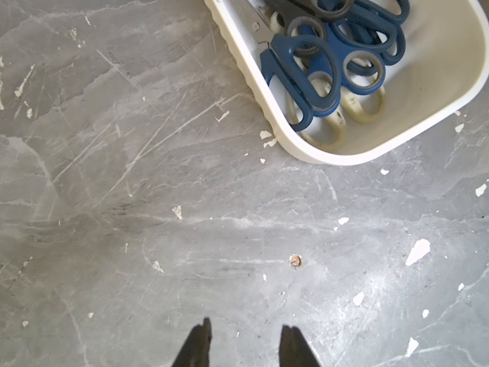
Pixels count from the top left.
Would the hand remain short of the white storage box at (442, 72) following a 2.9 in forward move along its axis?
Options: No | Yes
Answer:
Yes
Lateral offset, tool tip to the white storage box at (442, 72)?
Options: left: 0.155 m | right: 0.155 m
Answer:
right: 0.155 m
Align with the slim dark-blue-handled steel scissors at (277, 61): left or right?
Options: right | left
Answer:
right
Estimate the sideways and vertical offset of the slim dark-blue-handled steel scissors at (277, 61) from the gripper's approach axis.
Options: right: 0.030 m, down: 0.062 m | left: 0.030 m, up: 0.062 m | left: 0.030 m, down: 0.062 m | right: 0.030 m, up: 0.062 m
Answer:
right: 0.030 m, up: 0.062 m
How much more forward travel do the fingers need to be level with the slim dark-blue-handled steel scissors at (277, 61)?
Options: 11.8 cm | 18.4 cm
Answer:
18.4 cm
